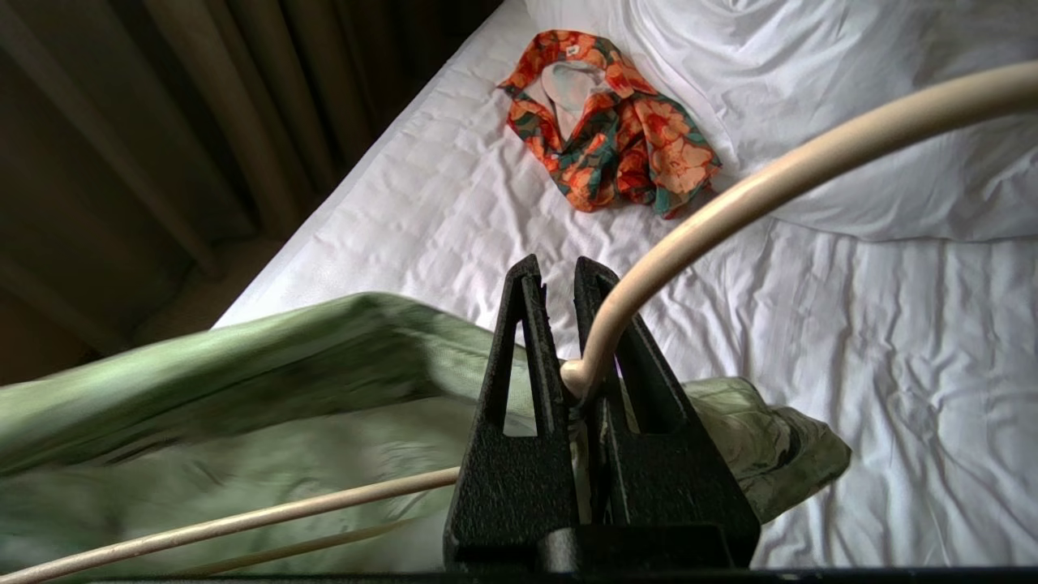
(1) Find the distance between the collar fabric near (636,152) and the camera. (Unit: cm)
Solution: 82.0 cm.
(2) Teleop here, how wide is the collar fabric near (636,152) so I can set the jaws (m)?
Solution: 0.220 m.
